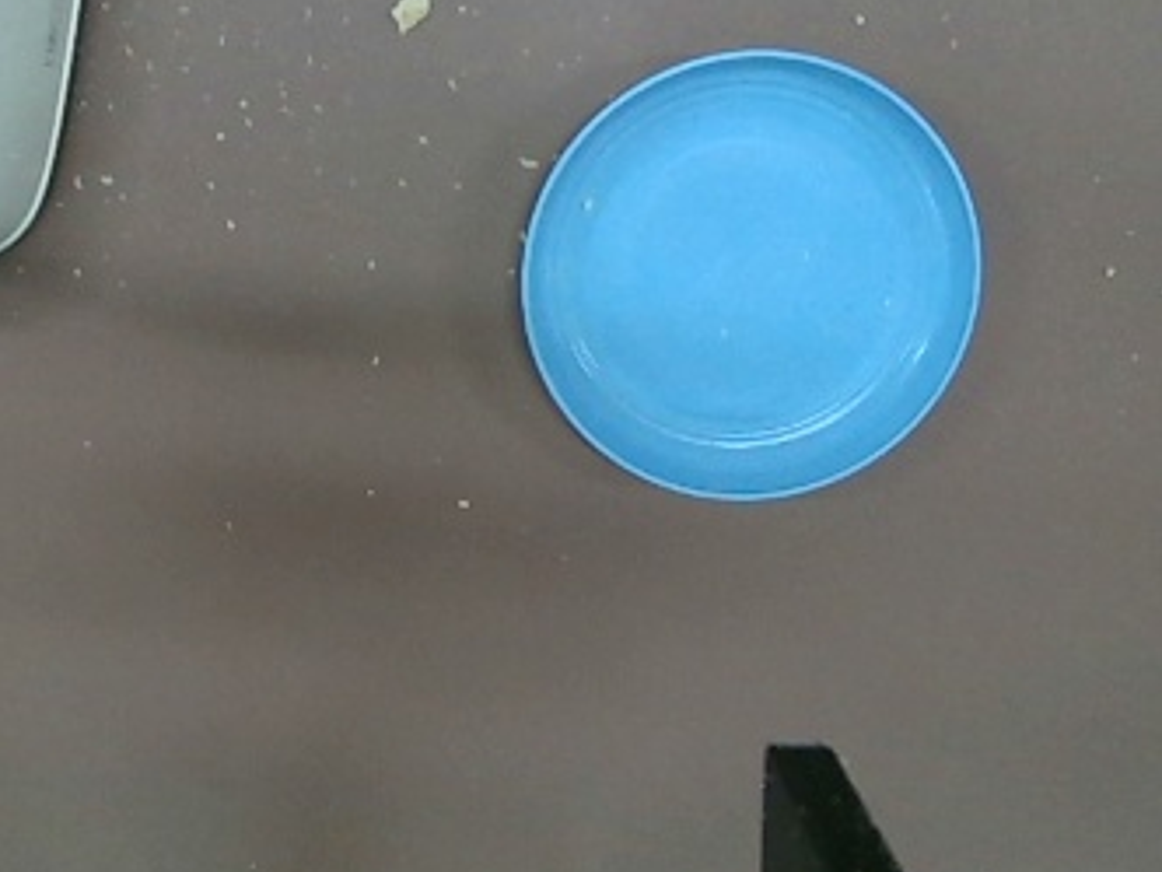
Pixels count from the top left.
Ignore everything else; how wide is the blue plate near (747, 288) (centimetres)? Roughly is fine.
I'd estimate 20 cm.
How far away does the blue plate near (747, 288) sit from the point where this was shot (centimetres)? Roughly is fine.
The camera is 61 cm from the blue plate near (747, 288).
